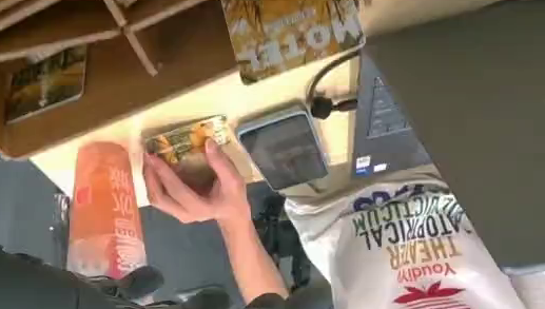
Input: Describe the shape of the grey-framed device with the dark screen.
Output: It is roughly square with rounded corners.
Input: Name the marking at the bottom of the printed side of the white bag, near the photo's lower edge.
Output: a red plant-like design
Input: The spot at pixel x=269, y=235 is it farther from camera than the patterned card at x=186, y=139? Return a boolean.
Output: True
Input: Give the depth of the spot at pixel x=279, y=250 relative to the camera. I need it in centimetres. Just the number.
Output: 235.8
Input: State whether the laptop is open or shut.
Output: The laptop is open.
